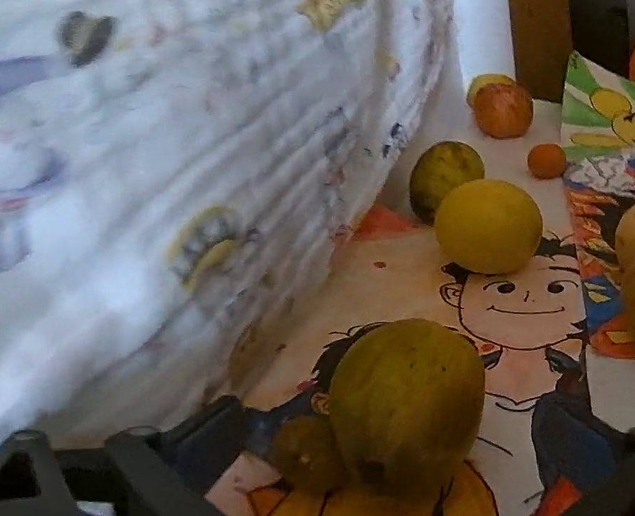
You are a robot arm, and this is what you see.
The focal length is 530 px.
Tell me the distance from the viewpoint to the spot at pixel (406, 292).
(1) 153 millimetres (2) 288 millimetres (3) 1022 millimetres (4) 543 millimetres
2
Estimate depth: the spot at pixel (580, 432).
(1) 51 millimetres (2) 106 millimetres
2
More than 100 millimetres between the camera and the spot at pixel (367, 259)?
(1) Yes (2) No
1
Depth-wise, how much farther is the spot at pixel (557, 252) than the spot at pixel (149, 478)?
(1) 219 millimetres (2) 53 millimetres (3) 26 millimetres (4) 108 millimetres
1
